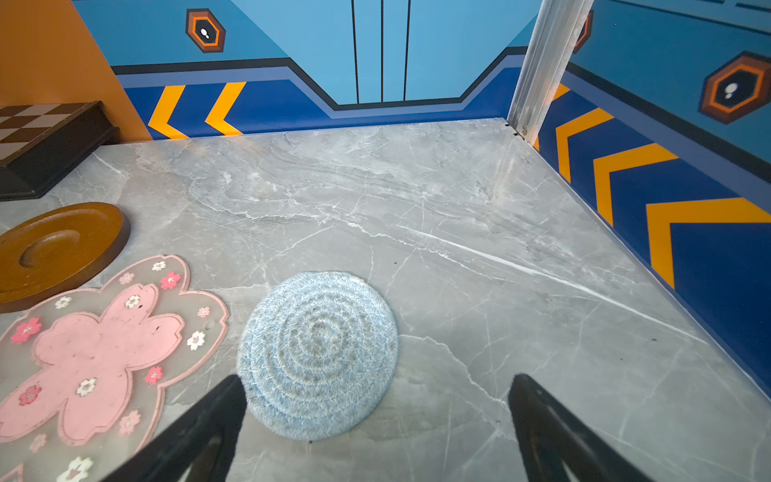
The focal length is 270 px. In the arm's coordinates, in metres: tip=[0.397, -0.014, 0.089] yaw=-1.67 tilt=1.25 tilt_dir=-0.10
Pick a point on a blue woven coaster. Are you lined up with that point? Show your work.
Blue woven coaster: pixel (319, 340)
Spot straight below the gripper: (376, 438)
Gap right in the picture ≈ -0.038 m
Gap up in the picture ≈ 0.051 m
Picture right, in the arm's axes = (cos(yaw), sin(yaw)) = (cos(-1.67), sin(-1.67)) = (-0.099, -0.995)
Picture up, in the arm's axes = (-sin(yaw), cos(yaw)) = (0.995, -0.099)
Move = gap right × picture right + gap up × picture up = -0.038 × (-0.099, -0.995) + 0.051 × (0.995, -0.099) = (0.055, 0.033) m
Target = tip + move = (0.397, -0.014) + (0.055, 0.033) = (0.452, 0.019) m
Length of the move = √(0.055² + 0.033²) = 0.064 m
Lined up (within 0.02 m)? 0.064 ≥ 0.02, so no
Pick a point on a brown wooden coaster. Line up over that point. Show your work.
Brown wooden coaster: pixel (57, 250)
Spot straight below the gripper: (376, 438)
Gap right in the picture ≈ -0.284 m
Gap up in the picture ≈ 0.133 m
Picture right, in the arm's axes = (cos(yaw), sin(yaw)) = (cos(-1.67), sin(-1.67)) = (-0.099, -0.995)
Picture up, in the arm's axes = (-sin(yaw), cos(yaw)) = (0.995, -0.099)
Move = gap right × picture right + gap up × picture up = -0.284 × (-0.099, -0.995) + 0.133 × (0.995, -0.099) = (0.160, 0.269) m
Target = tip + move = (0.397, -0.014) + (0.160, 0.269) = (0.557, 0.255) m
Length of the move = √(0.160² + 0.269²) = 0.313 m
Lined up before moving (within 0.02 m)? 0.313 ≥ 0.02, so no
